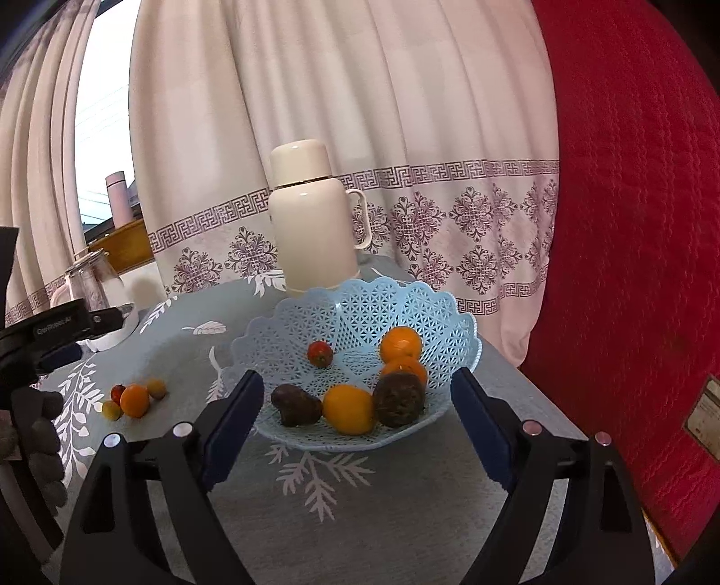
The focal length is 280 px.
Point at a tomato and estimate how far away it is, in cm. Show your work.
Pixel: (320, 353)
Opposite edges: (319, 341), (319, 368)
Apparent size = 368 - 341 = 27 px
Actual size ≈ 2.8 cm
Distance = focal length × actual size / apparent size = 280 × 2.8 / 27 = 29.0 cm
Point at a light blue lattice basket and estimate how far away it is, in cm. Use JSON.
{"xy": [360, 315], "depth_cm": 31.3}
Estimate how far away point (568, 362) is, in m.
0.77
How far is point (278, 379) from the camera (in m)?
0.25
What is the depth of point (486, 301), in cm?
75.5
